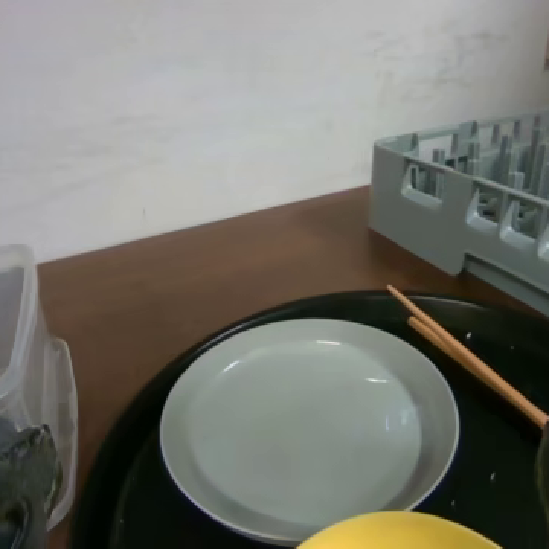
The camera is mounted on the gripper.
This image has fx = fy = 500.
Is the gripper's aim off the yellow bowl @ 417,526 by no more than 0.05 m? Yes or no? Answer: No
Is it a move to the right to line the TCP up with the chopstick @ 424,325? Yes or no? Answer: Yes
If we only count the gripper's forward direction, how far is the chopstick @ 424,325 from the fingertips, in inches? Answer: Around 10.6 in
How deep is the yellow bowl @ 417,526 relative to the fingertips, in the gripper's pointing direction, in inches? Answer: Around 2.9 in
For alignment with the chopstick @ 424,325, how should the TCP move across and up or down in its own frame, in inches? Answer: 3.9 in right and 5.5 in down
